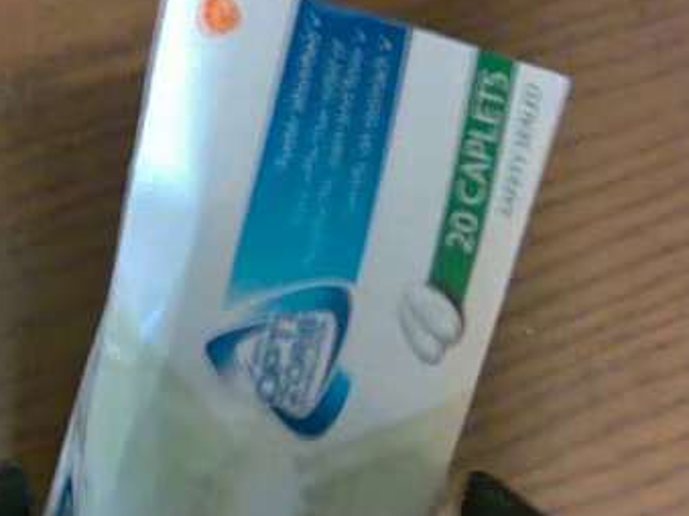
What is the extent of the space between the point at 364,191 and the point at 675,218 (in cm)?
7.3

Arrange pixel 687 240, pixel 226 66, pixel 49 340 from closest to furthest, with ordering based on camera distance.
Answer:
pixel 226 66 < pixel 49 340 < pixel 687 240

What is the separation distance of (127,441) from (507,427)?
0.07 meters

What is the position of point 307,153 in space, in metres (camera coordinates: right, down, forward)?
(-0.004, -0.011, 0.068)

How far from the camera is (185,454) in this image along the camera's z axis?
0.218 ft

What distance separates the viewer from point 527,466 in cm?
11.5

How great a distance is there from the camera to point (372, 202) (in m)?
0.07

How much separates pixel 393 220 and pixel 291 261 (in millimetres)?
12

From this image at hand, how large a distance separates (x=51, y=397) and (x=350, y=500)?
53 mm

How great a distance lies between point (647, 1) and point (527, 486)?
8.3cm

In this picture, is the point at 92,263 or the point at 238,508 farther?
the point at 92,263

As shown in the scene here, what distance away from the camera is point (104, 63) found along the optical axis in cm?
9.9

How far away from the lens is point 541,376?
11.5 centimetres

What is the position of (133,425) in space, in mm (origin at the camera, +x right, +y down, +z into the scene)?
(-22, 18, 66)

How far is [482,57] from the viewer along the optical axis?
0.07 meters

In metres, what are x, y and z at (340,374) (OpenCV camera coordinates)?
(-0.001, 0.013, 0.071)

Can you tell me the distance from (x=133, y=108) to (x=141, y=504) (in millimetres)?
61

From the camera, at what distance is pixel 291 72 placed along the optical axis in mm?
68

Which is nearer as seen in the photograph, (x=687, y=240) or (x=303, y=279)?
(x=303, y=279)

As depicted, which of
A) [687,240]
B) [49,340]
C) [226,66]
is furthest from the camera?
[687,240]

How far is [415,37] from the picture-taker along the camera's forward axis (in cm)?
7.1

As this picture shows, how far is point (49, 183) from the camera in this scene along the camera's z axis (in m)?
0.10
